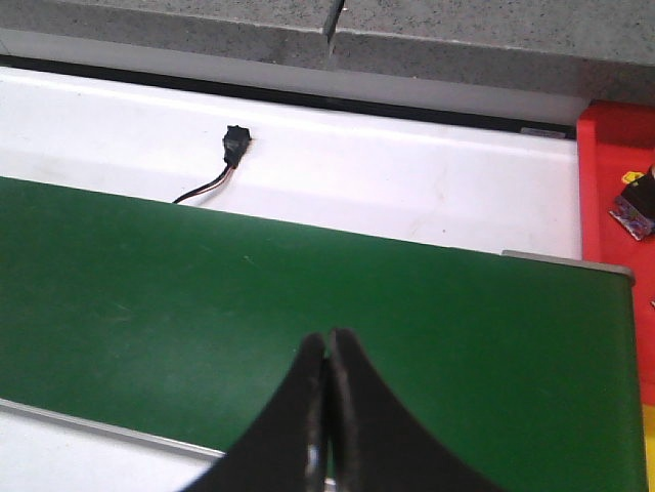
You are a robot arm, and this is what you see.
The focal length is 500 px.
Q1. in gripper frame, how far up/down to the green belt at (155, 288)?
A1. down 74 mm

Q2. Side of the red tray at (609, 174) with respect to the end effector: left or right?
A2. right

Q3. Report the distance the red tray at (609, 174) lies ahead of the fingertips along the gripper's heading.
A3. ~321 mm

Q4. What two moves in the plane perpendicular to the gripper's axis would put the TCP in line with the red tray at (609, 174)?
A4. right 234 mm, down 32 mm

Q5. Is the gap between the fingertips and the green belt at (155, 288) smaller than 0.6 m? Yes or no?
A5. yes

